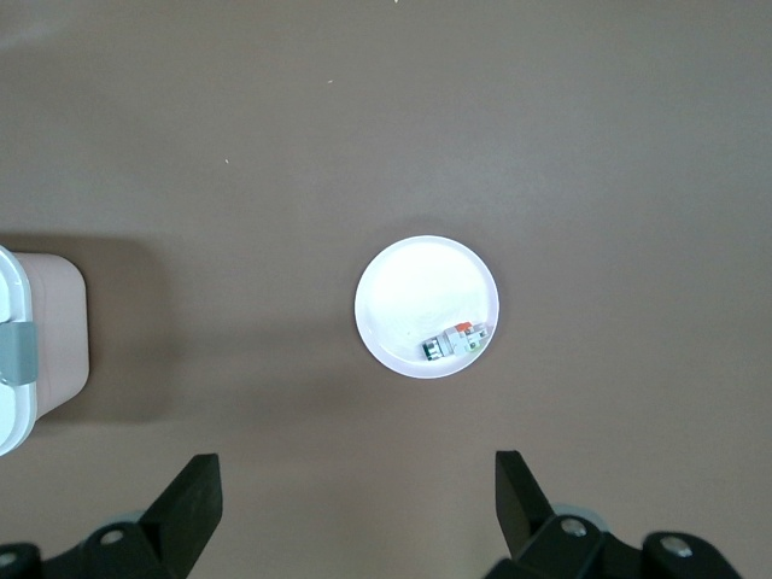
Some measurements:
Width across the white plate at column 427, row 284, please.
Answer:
Probably around 18.5 centimetres.
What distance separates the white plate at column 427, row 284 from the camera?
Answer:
The camera is 60.7 centimetres from the white plate at column 427, row 284.
